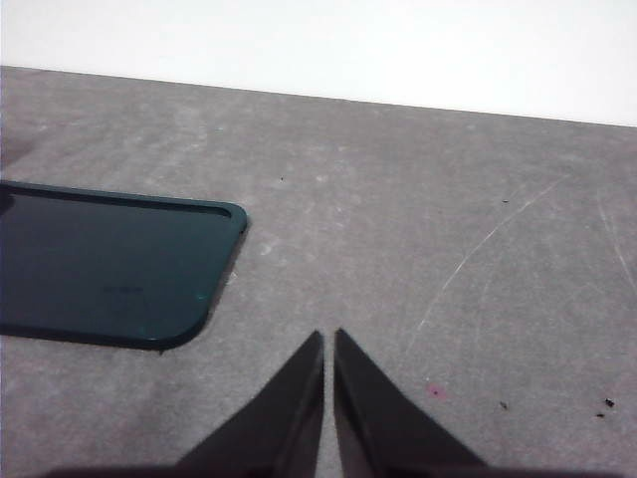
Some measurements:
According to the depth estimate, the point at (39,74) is 68.7 cm from the camera.
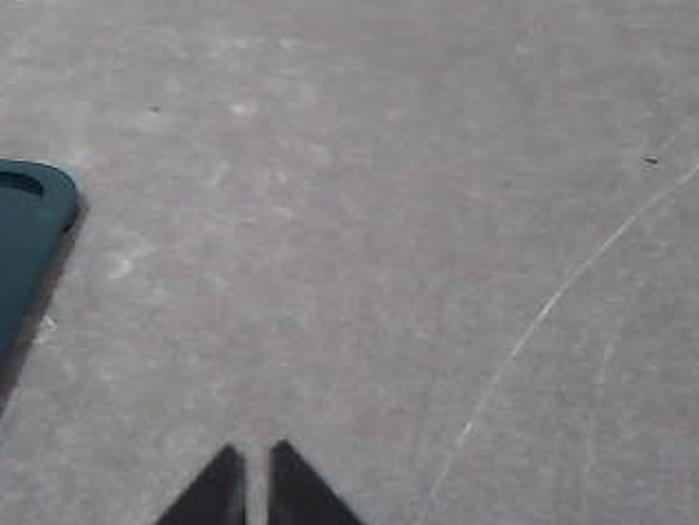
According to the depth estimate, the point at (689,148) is 48.2 cm from the camera.
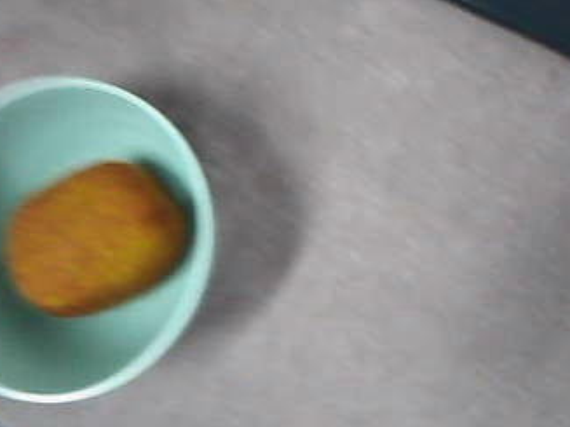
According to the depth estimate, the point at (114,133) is 32.0 cm from the camera.
